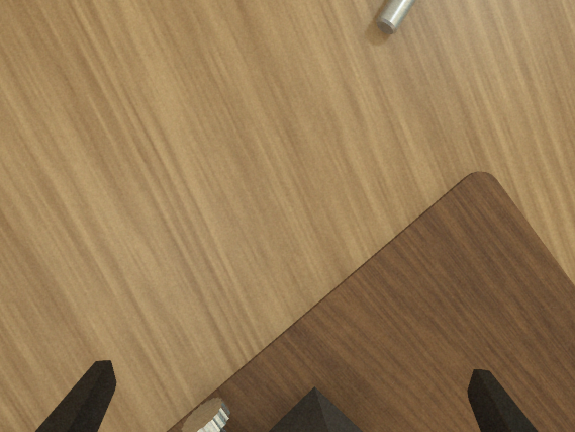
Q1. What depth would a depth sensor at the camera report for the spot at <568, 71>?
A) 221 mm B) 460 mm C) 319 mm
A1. A)

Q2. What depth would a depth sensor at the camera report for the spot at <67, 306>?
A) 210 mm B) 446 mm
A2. A)

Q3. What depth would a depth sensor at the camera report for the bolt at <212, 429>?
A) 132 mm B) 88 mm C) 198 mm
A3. C)

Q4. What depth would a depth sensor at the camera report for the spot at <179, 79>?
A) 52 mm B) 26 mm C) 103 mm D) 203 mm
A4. D)

